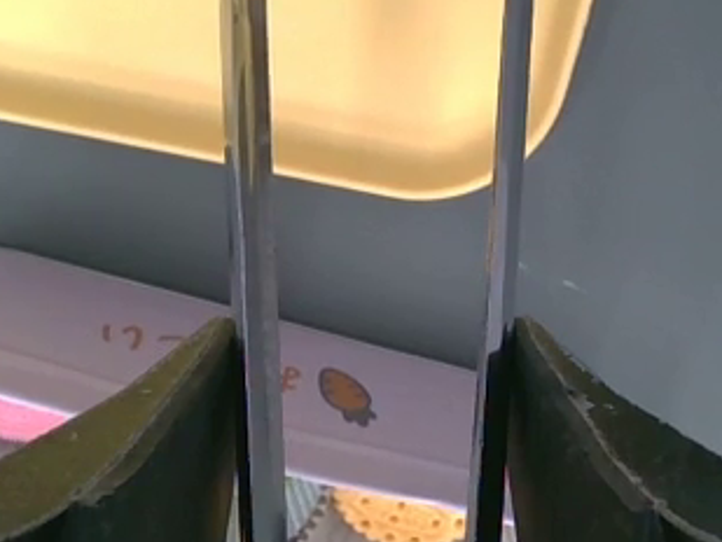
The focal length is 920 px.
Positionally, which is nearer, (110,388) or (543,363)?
(543,363)

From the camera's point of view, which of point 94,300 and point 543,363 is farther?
point 94,300

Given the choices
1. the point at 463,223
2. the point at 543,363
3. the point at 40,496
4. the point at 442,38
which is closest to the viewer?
the point at 40,496

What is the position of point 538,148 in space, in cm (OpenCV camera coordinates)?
(4.6, -3.2, 23.3)

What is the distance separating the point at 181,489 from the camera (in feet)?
0.34

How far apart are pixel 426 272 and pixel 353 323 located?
2.6 centimetres

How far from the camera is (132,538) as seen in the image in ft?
0.28

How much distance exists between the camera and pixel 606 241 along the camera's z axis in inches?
9.60

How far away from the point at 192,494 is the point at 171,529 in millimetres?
10

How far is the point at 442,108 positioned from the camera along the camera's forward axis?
0.23 m

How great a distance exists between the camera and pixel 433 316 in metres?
0.26

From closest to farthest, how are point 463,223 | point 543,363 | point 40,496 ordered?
1. point 40,496
2. point 543,363
3. point 463,223

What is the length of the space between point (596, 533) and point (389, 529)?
19.3cm

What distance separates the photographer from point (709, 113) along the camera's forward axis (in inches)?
8.85

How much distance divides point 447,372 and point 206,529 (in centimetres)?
15.0

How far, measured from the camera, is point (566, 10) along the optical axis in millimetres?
209

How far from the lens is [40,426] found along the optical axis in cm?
26.8

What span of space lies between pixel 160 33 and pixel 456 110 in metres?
0.08

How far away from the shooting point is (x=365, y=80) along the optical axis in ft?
0.74

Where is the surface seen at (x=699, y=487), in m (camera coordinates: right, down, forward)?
(0.031, 0.020, 0.084)

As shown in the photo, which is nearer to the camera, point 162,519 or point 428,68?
point 162,519

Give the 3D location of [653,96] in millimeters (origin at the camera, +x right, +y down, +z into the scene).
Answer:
(73, -44, 224)

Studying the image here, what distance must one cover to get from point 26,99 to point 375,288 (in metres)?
0.10
